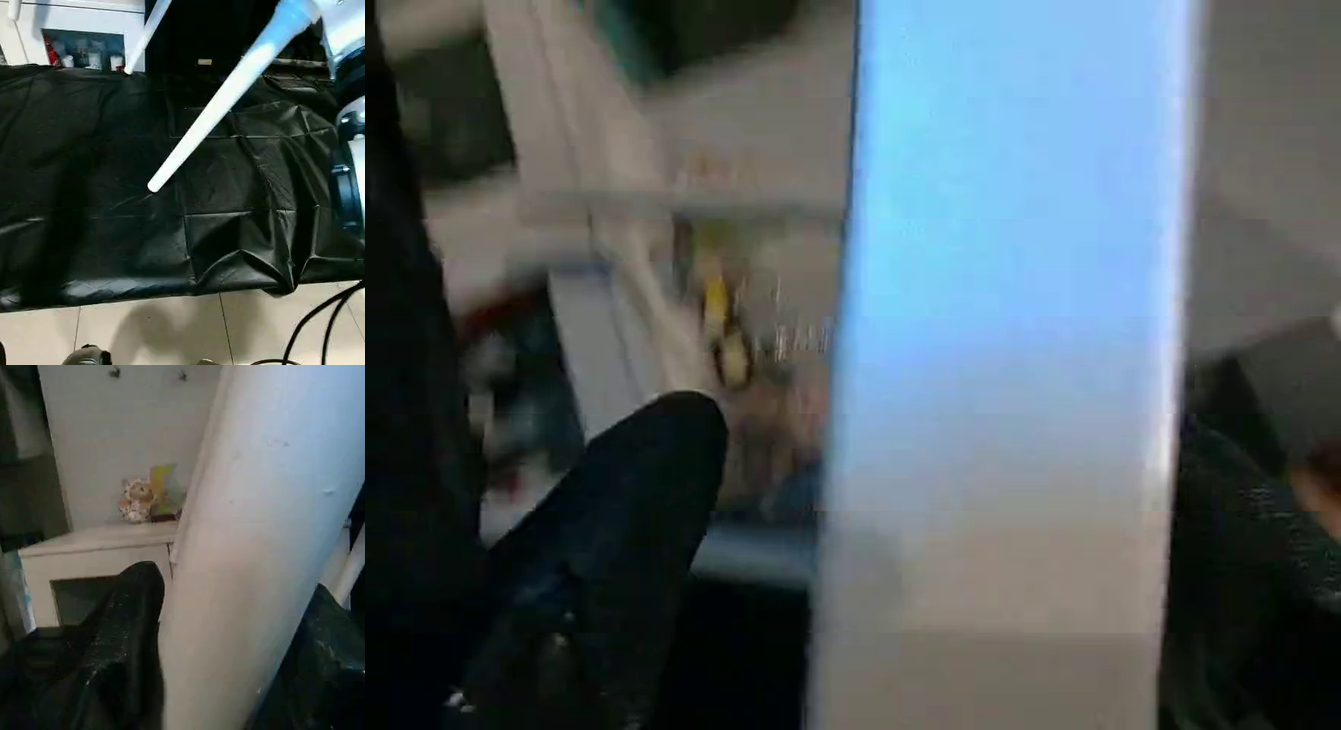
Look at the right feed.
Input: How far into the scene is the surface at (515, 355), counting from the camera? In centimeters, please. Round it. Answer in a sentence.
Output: Relative to the camera, the surface at (515, 355) sits at a depth of 90 centimeters.
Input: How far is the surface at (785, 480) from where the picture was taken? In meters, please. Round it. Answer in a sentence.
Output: From where the picture was taken, the surface at (785, 480) is about 0.84 meters away.
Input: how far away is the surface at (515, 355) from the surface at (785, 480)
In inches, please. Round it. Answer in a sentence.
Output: The surface at (515, 355) lies at a distance from the surface at (785, 480) of about 18 inches.
